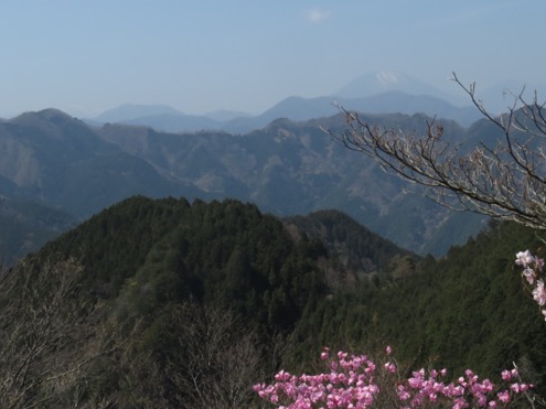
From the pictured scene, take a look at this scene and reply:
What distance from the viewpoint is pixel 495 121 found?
4.07m

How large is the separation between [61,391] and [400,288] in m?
32.6

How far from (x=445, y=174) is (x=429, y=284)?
131 ft

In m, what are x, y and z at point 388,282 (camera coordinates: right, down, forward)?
(8.50, 5.73, 52.53)

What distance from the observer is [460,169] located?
4.81m

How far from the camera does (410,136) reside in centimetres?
471

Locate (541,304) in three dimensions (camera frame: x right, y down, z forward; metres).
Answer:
(2.00, 0.75, 5.34)

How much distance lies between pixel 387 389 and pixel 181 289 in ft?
148

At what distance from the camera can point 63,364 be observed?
17.5 m

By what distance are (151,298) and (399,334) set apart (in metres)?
20.1

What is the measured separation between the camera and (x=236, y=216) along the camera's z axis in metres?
62.3

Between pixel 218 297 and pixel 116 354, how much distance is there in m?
15.8

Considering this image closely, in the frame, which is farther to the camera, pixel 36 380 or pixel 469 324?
pixel 469 324

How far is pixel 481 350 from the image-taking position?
30.4 m

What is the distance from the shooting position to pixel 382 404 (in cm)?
897

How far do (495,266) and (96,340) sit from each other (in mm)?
19181

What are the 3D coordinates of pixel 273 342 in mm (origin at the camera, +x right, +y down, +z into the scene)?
(9, 7997, 41930)

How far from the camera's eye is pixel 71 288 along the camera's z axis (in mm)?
24742

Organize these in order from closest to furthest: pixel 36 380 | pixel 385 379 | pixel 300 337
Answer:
1. pixel 385 379
2. pixel 36 380
3. pixel 300 337

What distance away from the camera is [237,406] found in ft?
73.7

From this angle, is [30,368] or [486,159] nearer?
[486,159]

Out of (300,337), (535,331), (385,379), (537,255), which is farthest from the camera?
(300,337)

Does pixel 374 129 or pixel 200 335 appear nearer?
pixel 374 129
